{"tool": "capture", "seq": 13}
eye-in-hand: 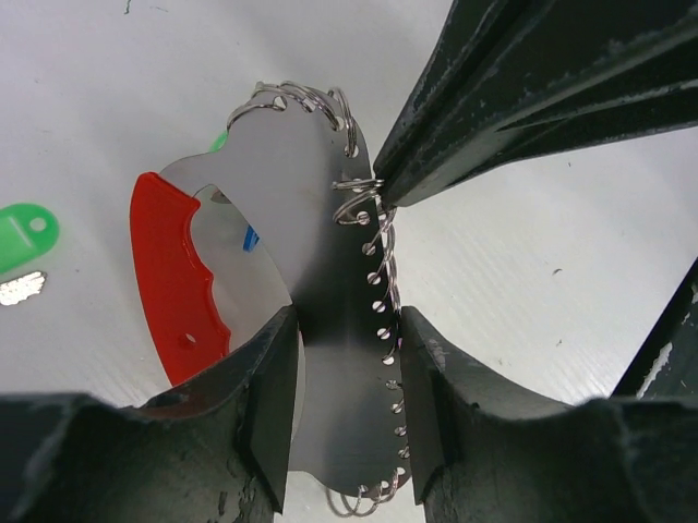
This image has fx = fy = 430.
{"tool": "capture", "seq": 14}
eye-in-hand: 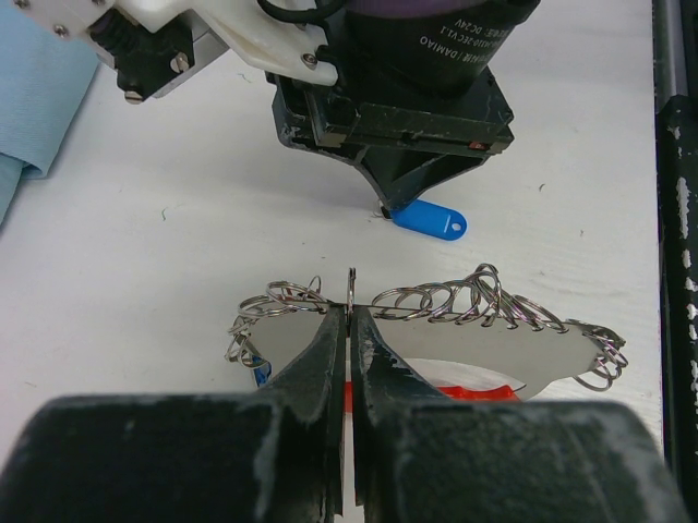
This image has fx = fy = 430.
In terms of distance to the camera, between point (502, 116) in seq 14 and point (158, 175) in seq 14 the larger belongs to point (158, 175) in seq 14.
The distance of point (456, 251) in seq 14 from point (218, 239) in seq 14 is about 0.147 m.
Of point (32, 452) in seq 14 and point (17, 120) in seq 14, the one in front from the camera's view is point (32, 452) in seq 14.
